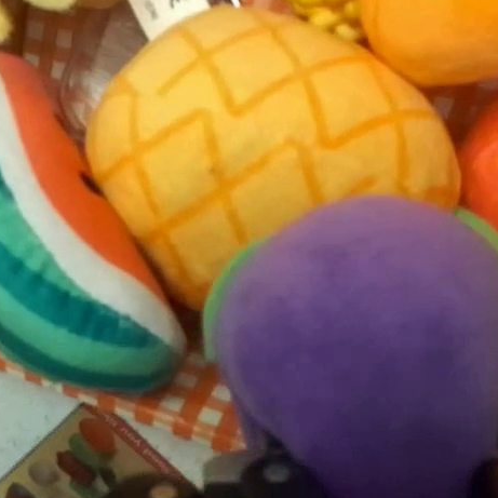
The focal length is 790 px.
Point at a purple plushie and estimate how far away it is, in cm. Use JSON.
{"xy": [368, 326], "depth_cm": 13.1}
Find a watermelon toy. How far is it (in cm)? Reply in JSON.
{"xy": [35, 230], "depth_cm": 19.3}
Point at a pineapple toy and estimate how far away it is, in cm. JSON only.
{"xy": [259, 131], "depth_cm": 19.1}
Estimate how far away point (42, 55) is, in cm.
27.8
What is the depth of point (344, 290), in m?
0.13
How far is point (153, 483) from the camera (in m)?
0.12
